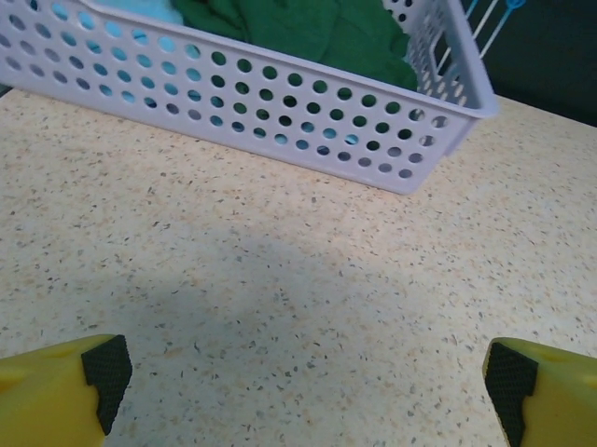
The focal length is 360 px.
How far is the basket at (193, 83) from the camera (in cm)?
23.3
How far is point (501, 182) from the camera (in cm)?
30.8
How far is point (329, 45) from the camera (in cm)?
26.2
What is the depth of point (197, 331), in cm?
17.6
